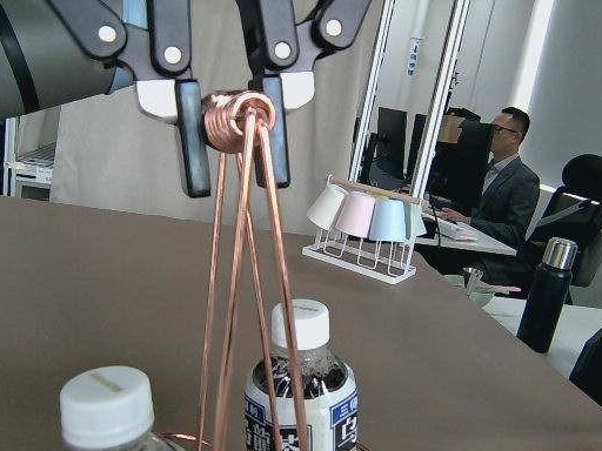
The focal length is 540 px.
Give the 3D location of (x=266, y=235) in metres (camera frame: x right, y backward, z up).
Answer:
(-0.085, -1.326, -0.025)

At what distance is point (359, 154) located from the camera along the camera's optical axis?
1.97m

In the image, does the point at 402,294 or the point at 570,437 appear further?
the point at 402,294

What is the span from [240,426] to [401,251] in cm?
84.2

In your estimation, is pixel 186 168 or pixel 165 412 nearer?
pixel 186 168

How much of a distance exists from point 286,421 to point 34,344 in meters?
0.47

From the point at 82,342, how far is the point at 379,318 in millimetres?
469

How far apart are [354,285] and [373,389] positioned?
15.52 inches

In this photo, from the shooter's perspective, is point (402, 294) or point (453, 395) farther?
point (402, 294)

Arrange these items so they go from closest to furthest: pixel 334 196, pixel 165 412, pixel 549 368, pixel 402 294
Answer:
pixel 165 412 < pixel 549 368 < pixel 402 294 < pixel 334 196

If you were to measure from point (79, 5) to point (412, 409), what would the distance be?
1.931 feet

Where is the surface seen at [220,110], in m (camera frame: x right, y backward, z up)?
(-0.026, -0.174, 0.036)

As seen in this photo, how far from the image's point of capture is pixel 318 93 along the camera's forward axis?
1.88m

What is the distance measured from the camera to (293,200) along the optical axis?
6.391 feet

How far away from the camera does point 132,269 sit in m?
0.94

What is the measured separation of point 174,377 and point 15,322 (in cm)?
22.9

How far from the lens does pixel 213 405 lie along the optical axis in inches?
22.58

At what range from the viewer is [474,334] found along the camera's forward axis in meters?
0.91

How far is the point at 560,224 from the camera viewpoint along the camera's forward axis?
2.96 meters

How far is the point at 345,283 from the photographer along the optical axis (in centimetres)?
106.1

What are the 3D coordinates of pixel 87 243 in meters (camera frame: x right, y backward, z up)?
(-0.405, -1.029, -0.035)

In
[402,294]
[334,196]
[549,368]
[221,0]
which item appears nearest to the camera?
[549,368]

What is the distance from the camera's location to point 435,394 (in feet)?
2.24
